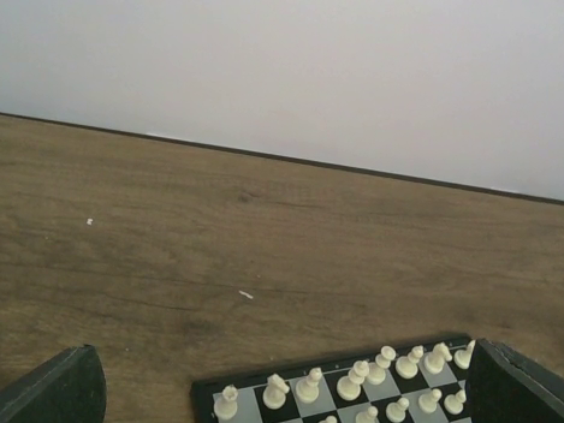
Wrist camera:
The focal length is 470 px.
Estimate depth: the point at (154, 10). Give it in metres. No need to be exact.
0.54 m
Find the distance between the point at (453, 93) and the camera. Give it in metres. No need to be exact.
0.64 m
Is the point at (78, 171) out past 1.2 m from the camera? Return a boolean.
false
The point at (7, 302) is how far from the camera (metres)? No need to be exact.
0.41 m
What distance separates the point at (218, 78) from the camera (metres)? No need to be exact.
0.61 m
